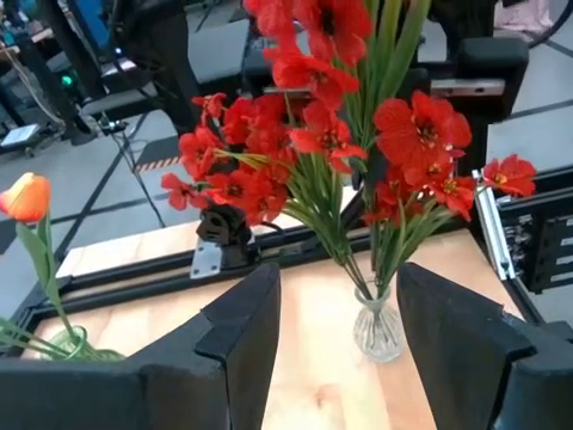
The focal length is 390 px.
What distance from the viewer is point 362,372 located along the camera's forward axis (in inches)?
17.92

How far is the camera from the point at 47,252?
377mm

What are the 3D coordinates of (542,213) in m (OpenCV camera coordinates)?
(0.395, -0.003, 0.574)

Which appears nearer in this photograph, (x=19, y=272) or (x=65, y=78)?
(x=19, y=272)

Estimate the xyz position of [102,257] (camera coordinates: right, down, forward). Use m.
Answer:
(-0.359, 0.083, 0.769)

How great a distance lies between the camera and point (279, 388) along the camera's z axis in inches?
18.36

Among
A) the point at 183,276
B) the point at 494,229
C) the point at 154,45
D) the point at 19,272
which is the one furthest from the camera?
the point at 19,272

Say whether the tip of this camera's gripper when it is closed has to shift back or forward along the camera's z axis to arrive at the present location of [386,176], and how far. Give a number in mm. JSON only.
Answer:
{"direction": "forward", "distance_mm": 130}

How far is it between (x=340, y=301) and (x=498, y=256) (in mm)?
222

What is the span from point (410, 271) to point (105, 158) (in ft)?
12.28

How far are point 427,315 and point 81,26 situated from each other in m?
1.11

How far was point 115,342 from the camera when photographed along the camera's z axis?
592 millimetres

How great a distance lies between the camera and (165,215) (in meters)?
2.46

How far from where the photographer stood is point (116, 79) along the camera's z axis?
3.685ft

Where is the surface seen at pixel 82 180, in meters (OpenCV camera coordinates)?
(-1.647, -0.276, 3.209)

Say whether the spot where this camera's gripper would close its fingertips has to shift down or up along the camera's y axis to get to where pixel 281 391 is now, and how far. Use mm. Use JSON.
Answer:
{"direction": "down", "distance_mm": 192}

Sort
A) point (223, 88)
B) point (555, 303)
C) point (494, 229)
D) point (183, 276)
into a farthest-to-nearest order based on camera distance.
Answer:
point (555, 303)
point (223, 88)
point (183, 276)
point (494, 229)

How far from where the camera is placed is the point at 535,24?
3120 mm

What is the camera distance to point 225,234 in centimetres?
58.2

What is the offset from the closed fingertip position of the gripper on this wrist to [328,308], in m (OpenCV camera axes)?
(0.045, 0.112, 0.433)

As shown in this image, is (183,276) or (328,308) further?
(183,276)

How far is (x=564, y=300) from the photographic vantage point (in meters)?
1.33

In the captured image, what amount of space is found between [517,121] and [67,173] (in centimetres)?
346.7

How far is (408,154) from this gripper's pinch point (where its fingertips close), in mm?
112

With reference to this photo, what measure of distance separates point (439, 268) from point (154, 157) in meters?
2.95

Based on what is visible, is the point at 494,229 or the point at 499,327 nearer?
the point at 499,327

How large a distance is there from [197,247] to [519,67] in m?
0.56
